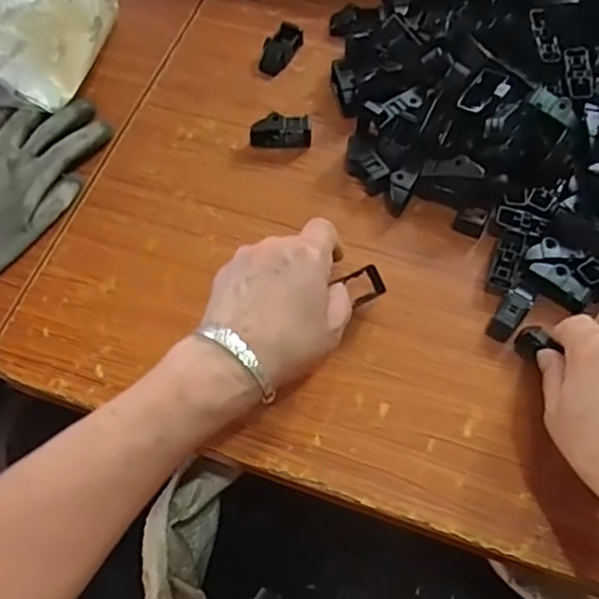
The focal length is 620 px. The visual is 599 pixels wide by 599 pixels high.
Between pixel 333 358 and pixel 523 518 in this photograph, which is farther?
pixel 333 358

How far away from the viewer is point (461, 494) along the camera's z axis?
392mm

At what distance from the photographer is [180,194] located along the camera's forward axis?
50.3 centimetres

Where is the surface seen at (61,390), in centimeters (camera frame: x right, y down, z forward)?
(-16.6, 6.4, 43.1)

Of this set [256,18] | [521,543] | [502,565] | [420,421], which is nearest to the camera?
[521,543]

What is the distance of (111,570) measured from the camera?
509 mm

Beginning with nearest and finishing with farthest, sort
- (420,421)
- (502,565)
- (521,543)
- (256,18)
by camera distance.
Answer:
(521,543) → (420,421) → (502,565) → (256,18)

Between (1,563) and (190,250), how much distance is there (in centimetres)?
25.8

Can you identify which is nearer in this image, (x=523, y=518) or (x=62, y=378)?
(x=523, y=518)

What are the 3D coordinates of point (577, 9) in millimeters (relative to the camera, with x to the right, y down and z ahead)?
(224, -234, 499)

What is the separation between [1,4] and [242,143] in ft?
0.703

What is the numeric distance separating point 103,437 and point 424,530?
0.675 feet

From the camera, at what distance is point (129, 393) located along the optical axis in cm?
34.5

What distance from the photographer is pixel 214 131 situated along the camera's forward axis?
53.0cm

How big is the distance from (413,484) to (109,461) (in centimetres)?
19.3

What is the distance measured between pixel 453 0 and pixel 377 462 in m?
0.411

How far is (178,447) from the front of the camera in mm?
333

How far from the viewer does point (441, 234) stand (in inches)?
19.00

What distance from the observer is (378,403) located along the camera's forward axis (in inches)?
16.64

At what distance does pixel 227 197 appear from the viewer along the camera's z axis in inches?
19.80

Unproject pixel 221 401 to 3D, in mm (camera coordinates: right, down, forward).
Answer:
(-43, 56, 340)

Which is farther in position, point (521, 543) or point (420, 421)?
point (420, 421)

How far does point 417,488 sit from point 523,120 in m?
0.279
